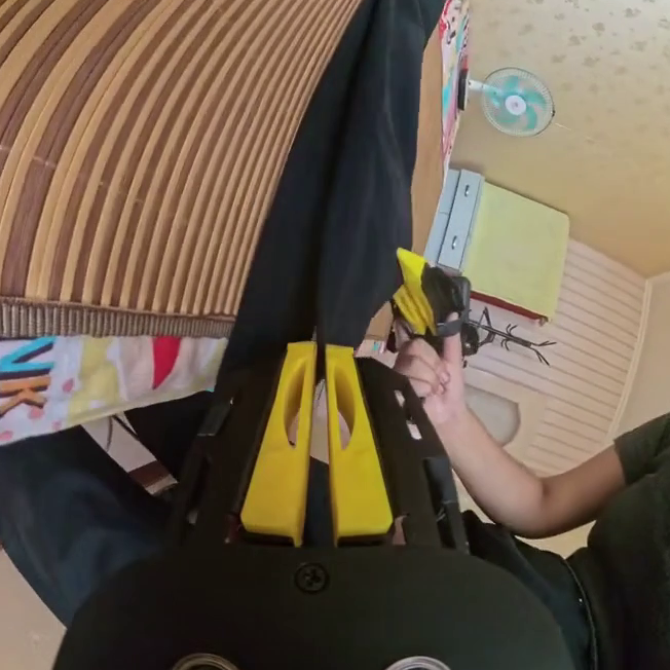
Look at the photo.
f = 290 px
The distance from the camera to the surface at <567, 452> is 2016 mm.
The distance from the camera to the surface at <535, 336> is 2111 mm.
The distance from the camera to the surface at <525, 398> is 2138 mm.
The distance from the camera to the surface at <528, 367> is 2135 mm.
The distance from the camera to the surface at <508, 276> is 1969 mm.
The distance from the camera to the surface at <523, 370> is 2146 mm.
